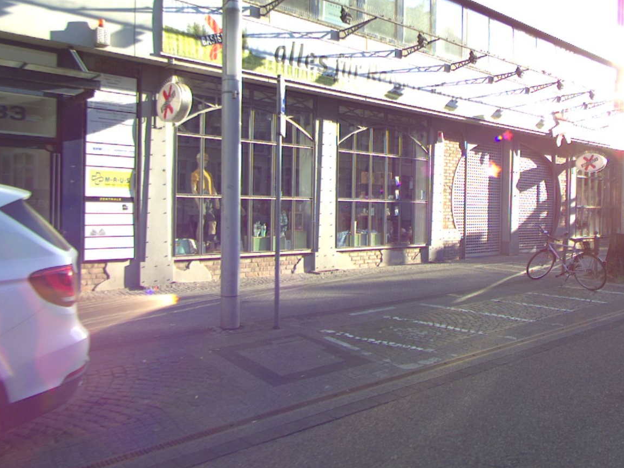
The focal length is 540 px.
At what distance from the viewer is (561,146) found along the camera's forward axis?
58.2 ft

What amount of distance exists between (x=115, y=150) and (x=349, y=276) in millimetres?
4859

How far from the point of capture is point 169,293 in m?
8.41

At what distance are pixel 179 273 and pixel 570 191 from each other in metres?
14.4

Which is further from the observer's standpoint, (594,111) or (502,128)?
(594,111)

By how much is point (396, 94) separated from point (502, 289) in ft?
15.9

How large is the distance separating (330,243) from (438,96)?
4485 millimetres

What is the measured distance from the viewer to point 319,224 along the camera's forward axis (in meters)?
11.4

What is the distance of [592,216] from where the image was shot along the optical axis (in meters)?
19.4

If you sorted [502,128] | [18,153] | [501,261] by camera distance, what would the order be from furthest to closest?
1. [502,128]
2. [501,261]
3. [18,153]

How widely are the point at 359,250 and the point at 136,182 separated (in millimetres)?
5325

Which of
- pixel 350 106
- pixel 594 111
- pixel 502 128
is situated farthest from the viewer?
pixel 594 111

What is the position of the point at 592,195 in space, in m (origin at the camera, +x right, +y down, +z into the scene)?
(10.29, -1.34, 19.31)

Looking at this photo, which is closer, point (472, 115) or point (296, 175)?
point (296, 175)

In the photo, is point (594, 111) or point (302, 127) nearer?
point (302, 127)

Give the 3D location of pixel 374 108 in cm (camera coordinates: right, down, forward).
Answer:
(153, -296, 1293)

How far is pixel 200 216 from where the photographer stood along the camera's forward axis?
1514 centimetres

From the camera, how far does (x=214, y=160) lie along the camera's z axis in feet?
60.4

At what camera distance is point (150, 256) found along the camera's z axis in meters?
9.16

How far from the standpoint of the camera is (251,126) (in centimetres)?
1641

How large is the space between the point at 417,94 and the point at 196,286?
6784 millimetres

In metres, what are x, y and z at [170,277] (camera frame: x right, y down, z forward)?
(-2.46, 0.72, 9.41)

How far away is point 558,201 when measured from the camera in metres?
18.5
